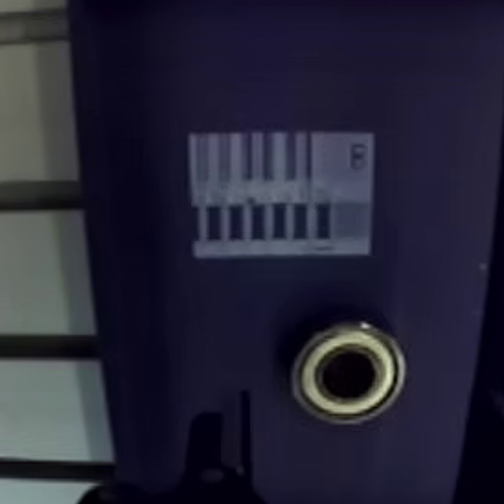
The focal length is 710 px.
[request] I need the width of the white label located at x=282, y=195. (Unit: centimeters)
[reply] Best guess: 3.6 cm.
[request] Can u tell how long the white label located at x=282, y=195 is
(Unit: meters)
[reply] My estimate is 0.050 m.
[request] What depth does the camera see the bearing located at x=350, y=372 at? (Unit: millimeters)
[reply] Roughly 211 mm.
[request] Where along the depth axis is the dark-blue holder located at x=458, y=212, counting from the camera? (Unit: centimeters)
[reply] I'd estimate 19.4 cm.
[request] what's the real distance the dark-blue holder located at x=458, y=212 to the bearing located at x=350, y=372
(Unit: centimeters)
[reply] Straight line: 5.8 cm.
